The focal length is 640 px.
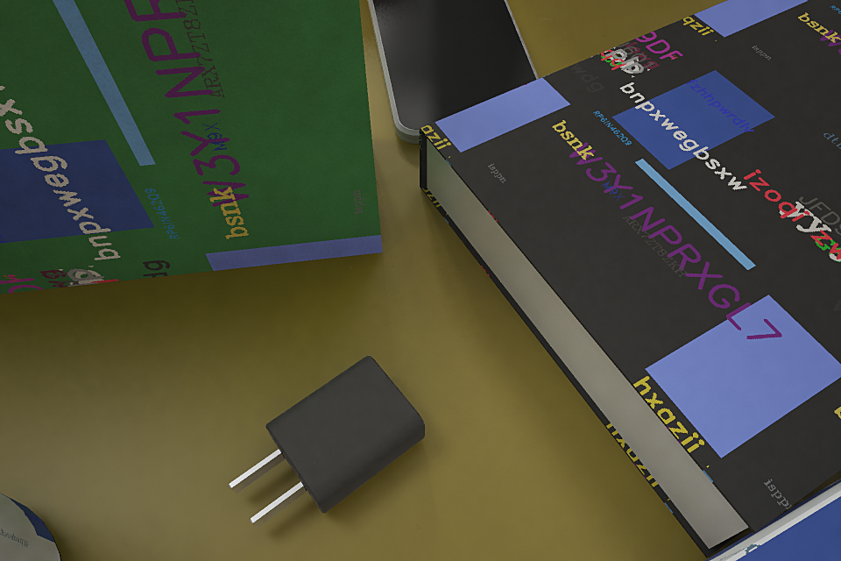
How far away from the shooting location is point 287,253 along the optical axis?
245 millimetres

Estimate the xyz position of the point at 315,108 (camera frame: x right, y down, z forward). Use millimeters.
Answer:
(-31, -50, 189)

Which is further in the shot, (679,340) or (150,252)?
(150,252)

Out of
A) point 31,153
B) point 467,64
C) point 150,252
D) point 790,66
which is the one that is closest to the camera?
point 31,153

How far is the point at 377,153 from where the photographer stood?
28.3 centimetres

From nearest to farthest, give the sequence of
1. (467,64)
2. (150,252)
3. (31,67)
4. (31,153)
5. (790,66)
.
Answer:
1. (31,67)
2. (31,153)
3. (150,252)
4. (790,66)
5. (467,64)

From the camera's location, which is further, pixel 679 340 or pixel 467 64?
pixel 467 64

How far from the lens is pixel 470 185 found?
22.7 centimetres

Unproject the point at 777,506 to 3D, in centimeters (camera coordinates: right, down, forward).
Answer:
(9.2, 5.8, 16.7)

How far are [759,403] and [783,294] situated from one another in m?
0.040

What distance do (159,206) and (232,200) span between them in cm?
2.4

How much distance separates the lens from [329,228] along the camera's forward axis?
23.6cm

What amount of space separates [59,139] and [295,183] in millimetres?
69

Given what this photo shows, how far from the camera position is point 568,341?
0.704ft

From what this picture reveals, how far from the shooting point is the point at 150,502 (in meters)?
0.201

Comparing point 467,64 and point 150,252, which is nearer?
point 150,252

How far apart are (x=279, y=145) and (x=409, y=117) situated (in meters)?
0.098

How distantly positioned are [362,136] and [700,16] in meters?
0.175

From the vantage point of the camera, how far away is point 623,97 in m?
0.252

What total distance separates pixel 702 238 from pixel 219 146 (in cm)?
15.8

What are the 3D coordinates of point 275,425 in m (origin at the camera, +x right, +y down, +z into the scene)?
(-0.044, 0.044, 0.197)

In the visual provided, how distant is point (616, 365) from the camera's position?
0.621 ft

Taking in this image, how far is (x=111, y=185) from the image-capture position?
0.204 meters
